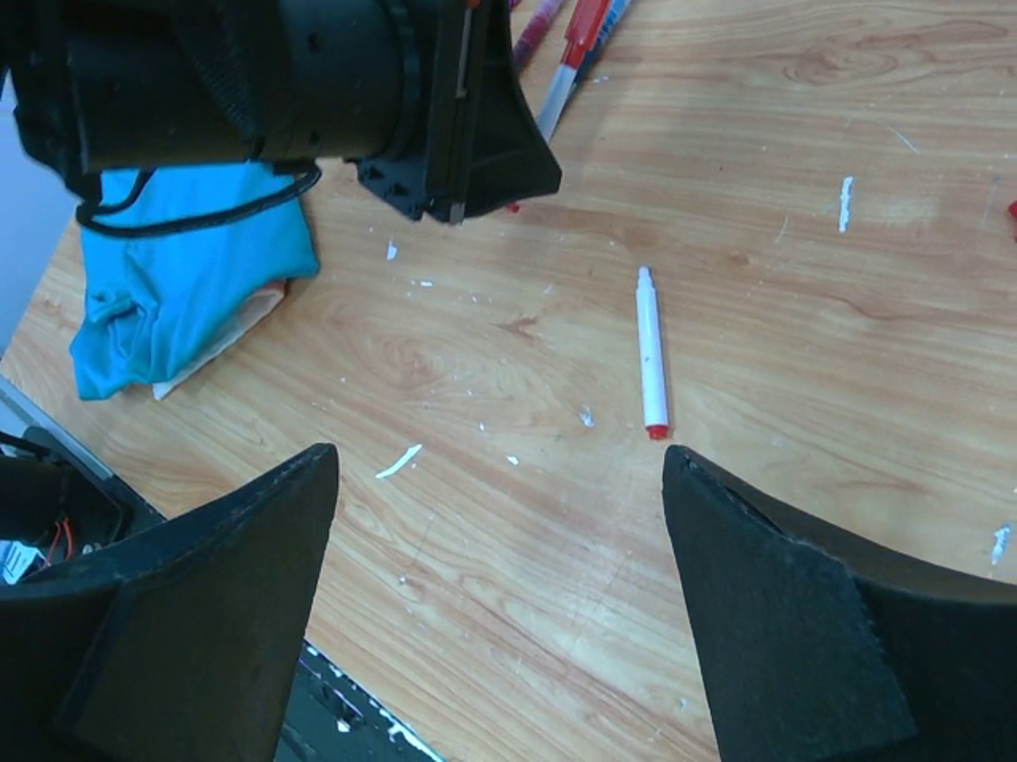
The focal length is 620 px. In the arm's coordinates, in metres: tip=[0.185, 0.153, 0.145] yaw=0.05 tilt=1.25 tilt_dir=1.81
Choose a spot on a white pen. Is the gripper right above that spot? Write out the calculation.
White pen: pixel (655, 384)
Where the gripper would land: (645, 517)
Offset right in the image ≈ 0.011 m
Offset up in the image ≈ 0.057 m
Image right, in the arm's axes = (cos(yaw), sin(yaw)) = (cos(0.05), sin(0.05)) = (0.999, 0.050)
Image up, in the arm's axes = (-sin(yaw), cos(yaw)) = (-0.050, 0.999)
Move = offset right × image right + offset up × image up = 0.011 × (0.999, 0.050) + 0.057 × (-0.050, 0.999) = (0.008, 0.057) m
New position = tip + move = (0.185, 0.153) + (0.008, 0.057) = (0.193, 0.210) m
Distance to move = √(0.008² + 0.057²) = 0.058 m
Lined up (within 0.02 m)? 0.058 ≥ 0.02, so no
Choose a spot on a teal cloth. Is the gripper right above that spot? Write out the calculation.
Teal cloth: pixel (161, 294)
Where the gripper would land: (645, 517)
Offset right in the image ≈ -0.370 m
Offset up in the image ≈ 0.190 m
Image right, in the arm's axes = (cos(yaw), sin(yaw)) = (cos(0.05), sin(0.05)) = (0.999, 0.050)
Image up, in the arm's axes = (-sin(yaw), cos(yaw)) = (-0.050, 0.999)
Move = offset right × image right + offset up × image up = -0.370 × (0.999, 0.050) + 0.190 × (-0.050, 0.999) = (-0.379, 0.171) m
New position = tip + move = (0.185, 0.153) + (-0.379, 0.171) = (-0.194, 0.324) m
Distance to move = √((-0.379)² + 0.171²) = 0.416 m
Lined up (within 0.02 m)? 0.416 ≥ 0.02, so no
